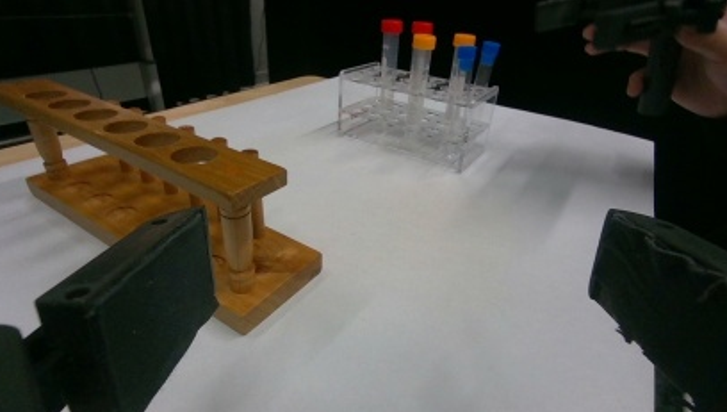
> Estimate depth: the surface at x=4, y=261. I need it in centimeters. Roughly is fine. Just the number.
24
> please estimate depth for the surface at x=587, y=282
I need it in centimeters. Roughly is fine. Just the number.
26
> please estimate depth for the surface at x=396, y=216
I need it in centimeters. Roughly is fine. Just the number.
32
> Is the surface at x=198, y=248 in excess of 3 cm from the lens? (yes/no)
Yes
